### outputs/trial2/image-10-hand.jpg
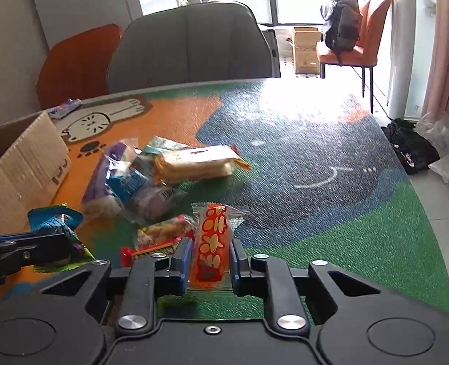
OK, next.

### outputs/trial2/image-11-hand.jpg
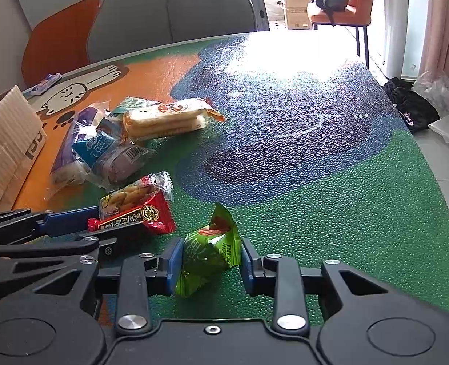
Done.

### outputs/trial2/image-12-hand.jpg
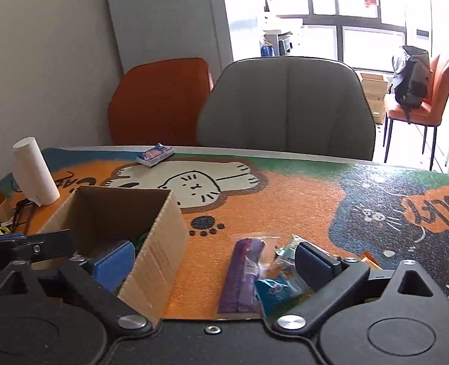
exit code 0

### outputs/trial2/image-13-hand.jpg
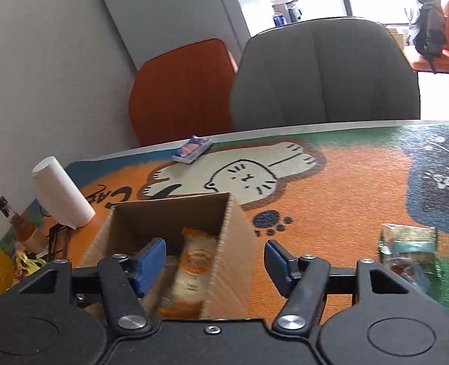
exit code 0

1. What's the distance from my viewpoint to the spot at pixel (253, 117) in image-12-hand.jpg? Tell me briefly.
73.3 cm or so.
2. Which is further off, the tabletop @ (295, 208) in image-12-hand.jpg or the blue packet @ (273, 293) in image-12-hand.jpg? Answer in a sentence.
That's the tabletop.
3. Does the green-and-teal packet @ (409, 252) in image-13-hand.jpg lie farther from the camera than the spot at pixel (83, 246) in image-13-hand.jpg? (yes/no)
no
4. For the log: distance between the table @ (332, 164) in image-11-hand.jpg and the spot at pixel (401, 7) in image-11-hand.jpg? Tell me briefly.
Approximately 172.3 cm.
